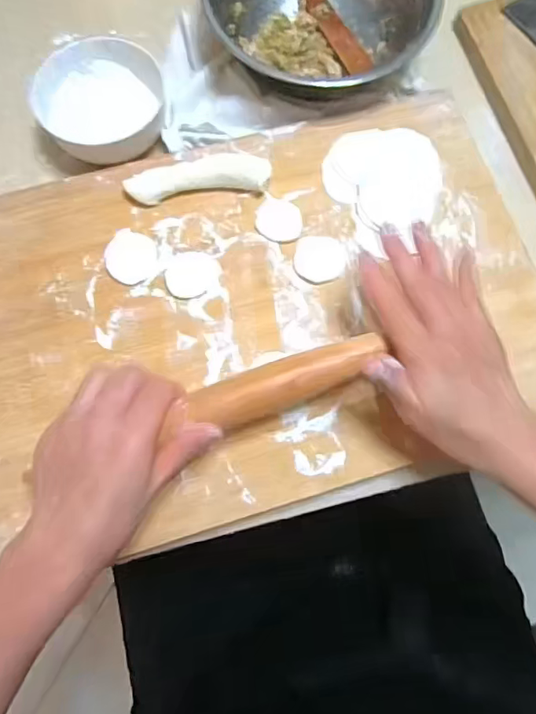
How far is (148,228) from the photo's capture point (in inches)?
16.84

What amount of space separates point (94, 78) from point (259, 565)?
0.47 m

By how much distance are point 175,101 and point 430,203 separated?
0.25 meters

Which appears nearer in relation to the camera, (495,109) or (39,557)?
(39,557)

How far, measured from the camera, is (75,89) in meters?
0.44

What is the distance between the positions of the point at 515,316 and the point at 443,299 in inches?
4.14

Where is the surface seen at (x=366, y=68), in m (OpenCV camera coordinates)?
(0.086, -0.251, 0.436)

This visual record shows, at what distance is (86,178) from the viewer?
44.4 centimetres

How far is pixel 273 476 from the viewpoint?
380 millimetres

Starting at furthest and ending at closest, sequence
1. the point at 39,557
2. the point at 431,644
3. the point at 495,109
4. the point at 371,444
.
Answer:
the point at 495,109 > the point at 431,644 > the point at 371,444 > the point at 39,557

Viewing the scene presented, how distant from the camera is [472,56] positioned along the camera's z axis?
488 millimetres

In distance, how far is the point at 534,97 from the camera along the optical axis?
18.28 inches

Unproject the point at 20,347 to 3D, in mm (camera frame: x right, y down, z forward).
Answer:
(-194, -8, 406)

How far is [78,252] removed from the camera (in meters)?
0.42

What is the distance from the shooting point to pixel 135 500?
309 mm

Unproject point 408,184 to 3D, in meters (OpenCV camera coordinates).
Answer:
(0.121, -0.149, 0.435)

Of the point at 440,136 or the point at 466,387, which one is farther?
the point at 440,136

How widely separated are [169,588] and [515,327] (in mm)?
407

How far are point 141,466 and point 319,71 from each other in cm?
37.1

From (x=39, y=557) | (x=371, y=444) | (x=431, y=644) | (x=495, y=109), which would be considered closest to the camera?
(x=39, y=557)

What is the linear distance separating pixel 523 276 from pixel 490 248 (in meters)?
0.04

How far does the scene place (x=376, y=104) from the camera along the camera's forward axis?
46.5 centimetres

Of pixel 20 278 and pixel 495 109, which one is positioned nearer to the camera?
pixel 20 278
